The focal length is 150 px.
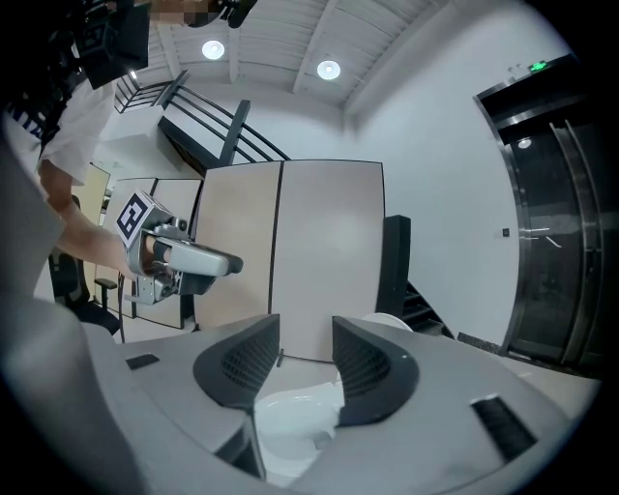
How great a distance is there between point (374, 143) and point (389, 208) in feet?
5.718

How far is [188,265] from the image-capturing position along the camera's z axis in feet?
0.471

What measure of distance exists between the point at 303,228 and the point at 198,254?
103.8cm

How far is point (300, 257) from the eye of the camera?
1165mm

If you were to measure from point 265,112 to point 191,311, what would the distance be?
472.6 centimetres

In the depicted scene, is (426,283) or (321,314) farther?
(426,283)

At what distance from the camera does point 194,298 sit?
1.304 m

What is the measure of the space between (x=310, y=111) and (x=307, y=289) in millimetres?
4733

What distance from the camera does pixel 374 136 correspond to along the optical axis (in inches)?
111.96

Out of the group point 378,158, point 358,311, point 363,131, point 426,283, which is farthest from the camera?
point 363,131

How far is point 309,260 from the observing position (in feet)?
3.780

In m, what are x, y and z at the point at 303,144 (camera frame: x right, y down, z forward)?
(-0.039, -2.535, 3.238)

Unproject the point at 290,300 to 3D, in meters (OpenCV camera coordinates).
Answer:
(-0.117, 0.454, 1.163)

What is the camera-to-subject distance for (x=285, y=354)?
115.2cm

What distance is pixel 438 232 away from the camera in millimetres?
1637

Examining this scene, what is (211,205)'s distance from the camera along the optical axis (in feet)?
4.282

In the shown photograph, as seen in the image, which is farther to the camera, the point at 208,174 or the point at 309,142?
the point at 309,142
